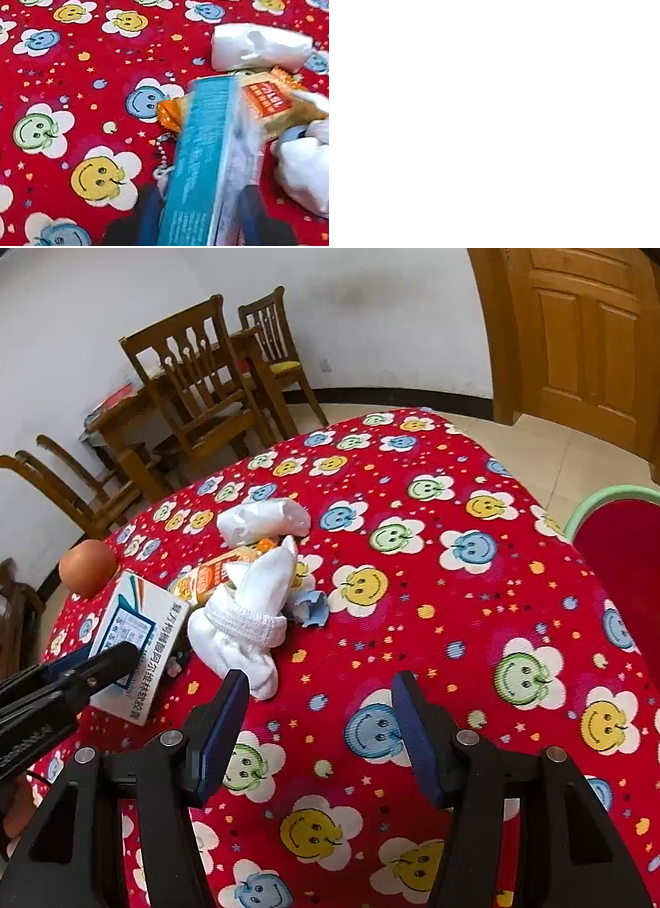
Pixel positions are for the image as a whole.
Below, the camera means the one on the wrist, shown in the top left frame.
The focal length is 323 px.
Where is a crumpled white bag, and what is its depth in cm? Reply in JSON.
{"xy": [260, 48], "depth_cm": 21.8}
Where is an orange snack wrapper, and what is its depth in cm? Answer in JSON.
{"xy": [268, 100], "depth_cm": 18.7}
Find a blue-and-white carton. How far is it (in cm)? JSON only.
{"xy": [202, 184], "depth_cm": 10.8}
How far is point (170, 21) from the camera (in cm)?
25.9
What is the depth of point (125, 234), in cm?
8.7
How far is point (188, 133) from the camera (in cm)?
12.2
